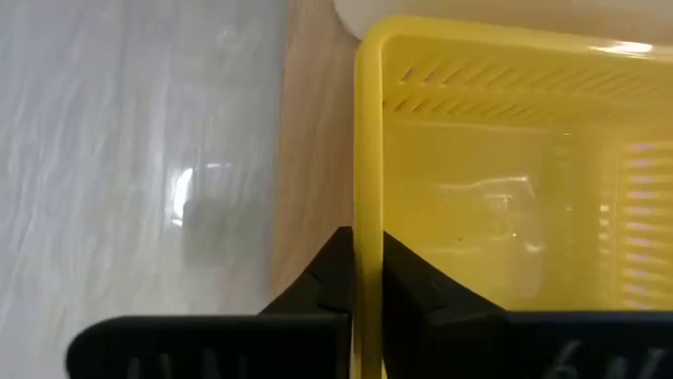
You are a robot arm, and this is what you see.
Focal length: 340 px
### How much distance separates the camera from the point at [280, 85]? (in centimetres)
About 18.7 cm.

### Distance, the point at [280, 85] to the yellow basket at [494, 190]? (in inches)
About 5.1 in.

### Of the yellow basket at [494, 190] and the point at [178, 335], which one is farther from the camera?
The yellow basket at [494, 190].

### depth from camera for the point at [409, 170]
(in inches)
About 6.8 in.

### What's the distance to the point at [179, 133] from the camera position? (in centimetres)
About 17.8 cm.

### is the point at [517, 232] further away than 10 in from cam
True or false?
False.

